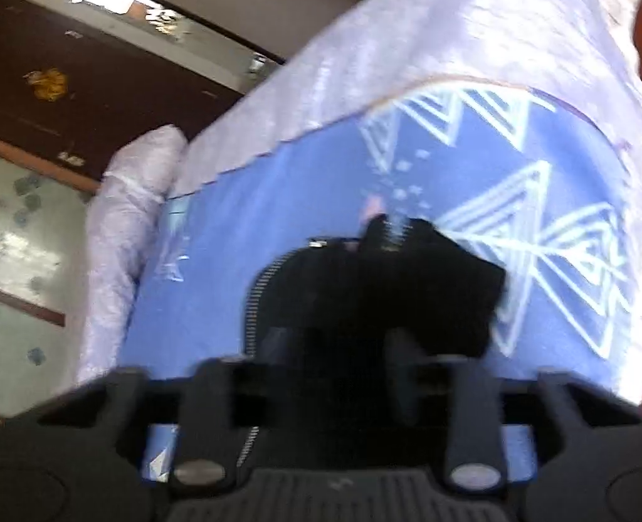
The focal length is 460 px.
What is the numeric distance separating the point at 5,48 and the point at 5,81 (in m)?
0.229

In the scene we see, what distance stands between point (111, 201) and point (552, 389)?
101.7 cm

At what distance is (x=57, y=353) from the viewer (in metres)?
2.022

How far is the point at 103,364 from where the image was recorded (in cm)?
91.1

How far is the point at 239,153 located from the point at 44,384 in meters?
2.058

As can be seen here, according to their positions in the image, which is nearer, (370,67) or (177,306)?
(370,67)

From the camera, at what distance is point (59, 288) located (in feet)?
6.664

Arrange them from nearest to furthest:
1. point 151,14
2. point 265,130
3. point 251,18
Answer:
point 265,130
point 251,18
point 151,14

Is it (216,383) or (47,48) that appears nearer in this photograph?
(216,383)

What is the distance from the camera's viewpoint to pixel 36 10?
2103 millimetres

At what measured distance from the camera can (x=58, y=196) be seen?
201.7 centimetres

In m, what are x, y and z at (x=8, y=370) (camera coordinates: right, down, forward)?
(-1.541, 0.562, 1.896)

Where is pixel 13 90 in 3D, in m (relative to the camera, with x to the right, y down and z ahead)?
(-1.676, -0.884, 2.011)

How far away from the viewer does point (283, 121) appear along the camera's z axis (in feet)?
1.523

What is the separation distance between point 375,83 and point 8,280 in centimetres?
222.5

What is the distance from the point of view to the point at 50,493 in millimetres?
50

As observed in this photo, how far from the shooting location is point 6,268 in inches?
74.79

